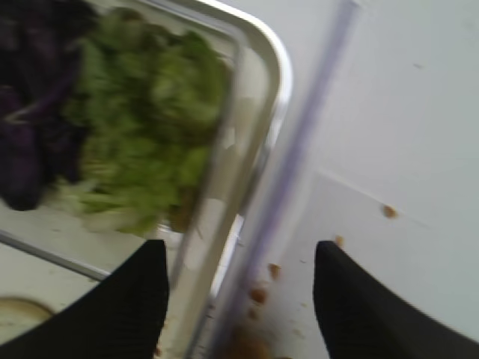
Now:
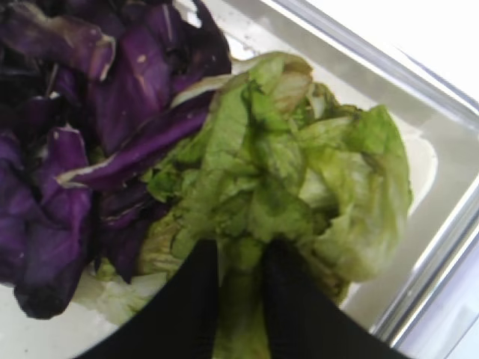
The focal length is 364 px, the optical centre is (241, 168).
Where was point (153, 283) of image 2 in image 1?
[88, 181]
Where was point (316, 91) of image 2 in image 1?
[159, 29]
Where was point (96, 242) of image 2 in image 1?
[46, 163]
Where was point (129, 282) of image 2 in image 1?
[74, 183]
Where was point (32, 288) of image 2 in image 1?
[10, 196]
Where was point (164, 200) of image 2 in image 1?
[81, 124]
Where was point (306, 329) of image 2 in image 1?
on the gripper
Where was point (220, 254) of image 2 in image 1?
on the gripper
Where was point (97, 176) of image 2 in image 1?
[32, 116]
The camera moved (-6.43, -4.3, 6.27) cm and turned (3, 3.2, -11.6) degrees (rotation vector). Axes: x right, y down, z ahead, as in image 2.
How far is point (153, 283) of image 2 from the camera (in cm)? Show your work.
In image 1: (88, 181)
Lens distortion: small
Without the rotation = (88, 181) rotated by (-3, -3.2, 11.6) degrees = (62, 167)
Disparity in y = 167 - 283 = -116 px
Pixels from centre = 167 - 168 = -1 px
Depth = (focal length · move down - pixels from centre · move ahead) / disparity = (364 · (-4.3) - (-1) · 6.27) / (-116) = (-1565.2 - (-6.27)) / (-116) = -1558.93 / (-116) = 13.4 cm
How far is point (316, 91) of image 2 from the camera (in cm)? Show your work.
In image 1: (159, 29)
Lens distortion: small
Without the rotation = (159, 29) rotated by (-3, -3.2, 11.6) degrees = (167, 33)
Disparity in x = 167 - 316 = -149 px
Pixels from centre = 167 - 241 = -74 px
Depth = (focal length · move right - pixels from centre · move ahead) / disparity = (364 · (-6.43) - (-74) · 6.27) / (-149) = (-2340.52 - (-463.98)) / (-149) = -1876.54 / (-149) = 12.6 cm
